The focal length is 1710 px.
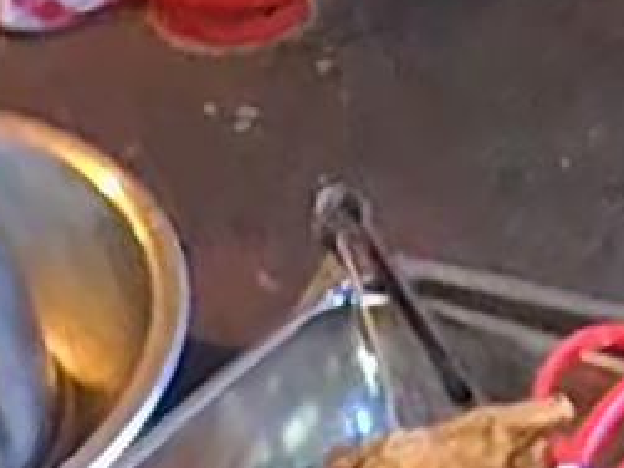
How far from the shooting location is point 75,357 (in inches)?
35.98

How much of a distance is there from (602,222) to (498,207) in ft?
0.52

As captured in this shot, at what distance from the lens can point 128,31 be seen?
7.648 feet

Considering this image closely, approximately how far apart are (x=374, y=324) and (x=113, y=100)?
155.2 centimetres

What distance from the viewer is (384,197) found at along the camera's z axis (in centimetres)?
227.0

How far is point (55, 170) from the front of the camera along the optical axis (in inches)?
34.96

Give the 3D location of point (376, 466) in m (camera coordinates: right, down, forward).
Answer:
(0.027, 0.098, 0.721)

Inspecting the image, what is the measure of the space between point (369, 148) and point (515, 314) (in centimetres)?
143.1

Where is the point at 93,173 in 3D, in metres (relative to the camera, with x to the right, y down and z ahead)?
(-0.114, -0.032, 0.897)

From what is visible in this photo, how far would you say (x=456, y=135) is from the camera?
218.3 centimetres

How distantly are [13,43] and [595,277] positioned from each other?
0.85 m

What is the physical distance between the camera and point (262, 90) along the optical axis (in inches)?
91.13

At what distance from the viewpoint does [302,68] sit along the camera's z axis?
2283 mm

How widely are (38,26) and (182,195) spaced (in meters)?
0.30

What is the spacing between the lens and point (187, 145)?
7.662 ft

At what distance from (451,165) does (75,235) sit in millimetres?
1339

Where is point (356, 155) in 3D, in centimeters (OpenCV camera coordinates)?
(6.0, -10.4, 227.4)

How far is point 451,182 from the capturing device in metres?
2.21
